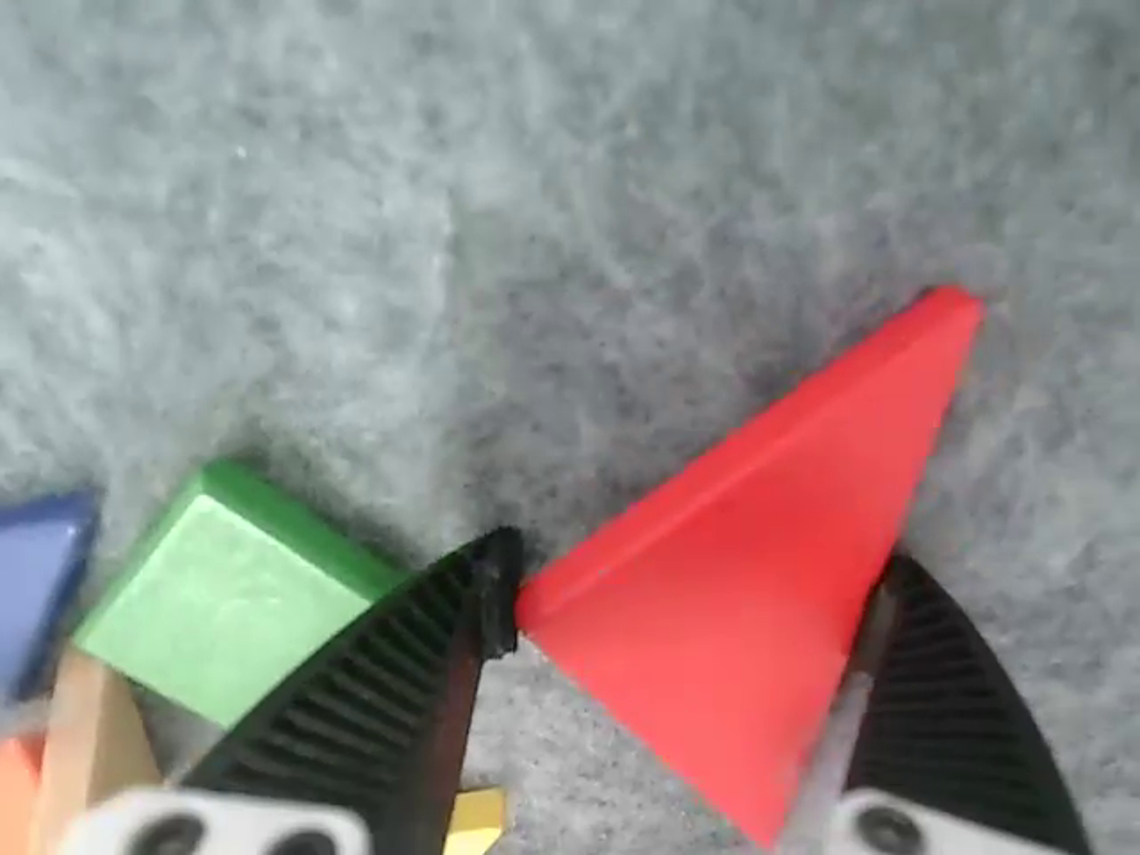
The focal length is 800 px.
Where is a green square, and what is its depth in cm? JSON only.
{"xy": [221, 606], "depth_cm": 11.1}
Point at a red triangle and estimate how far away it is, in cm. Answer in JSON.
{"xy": [768, 535], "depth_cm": 10.4}
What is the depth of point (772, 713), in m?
0.121
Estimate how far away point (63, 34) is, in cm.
8.9
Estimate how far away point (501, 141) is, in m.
0.092
